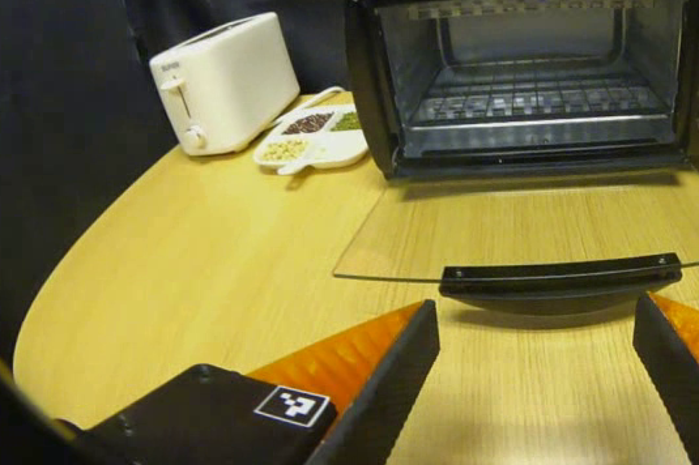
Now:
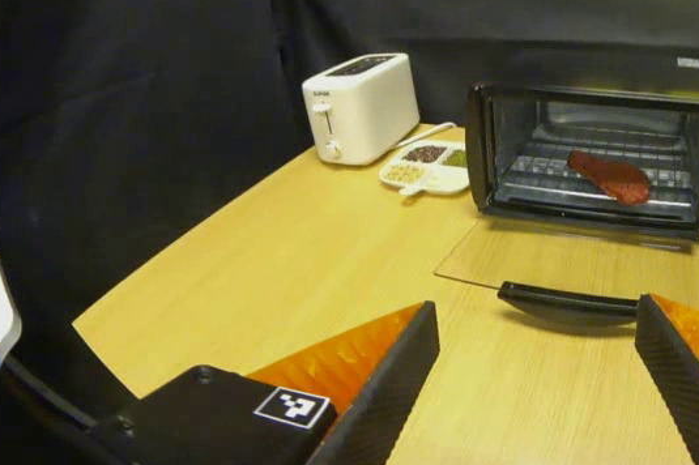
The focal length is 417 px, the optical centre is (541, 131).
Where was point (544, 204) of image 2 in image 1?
[471, 151]
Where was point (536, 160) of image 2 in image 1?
[448, 101]
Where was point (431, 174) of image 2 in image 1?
[318, 145]
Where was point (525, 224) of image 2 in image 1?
[451, 183]
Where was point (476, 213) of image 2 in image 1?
[382, 182]
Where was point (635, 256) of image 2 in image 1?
[610, 200]
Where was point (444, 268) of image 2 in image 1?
[349, 263]
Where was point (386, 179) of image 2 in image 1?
[262, 161]
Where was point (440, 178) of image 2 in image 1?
[330, 148]
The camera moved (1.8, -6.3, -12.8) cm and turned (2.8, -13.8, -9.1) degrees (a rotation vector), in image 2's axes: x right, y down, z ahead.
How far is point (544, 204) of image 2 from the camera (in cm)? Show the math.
Same point in image 1: (471, 151)
Lens distortion: too large to triangulate
Depth ≈ 48.1 cm
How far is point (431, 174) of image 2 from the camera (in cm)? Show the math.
Same point in image 1: (318, 145)
Lens distortion: too large to triangulate
Depth ≈ 57.3 cm
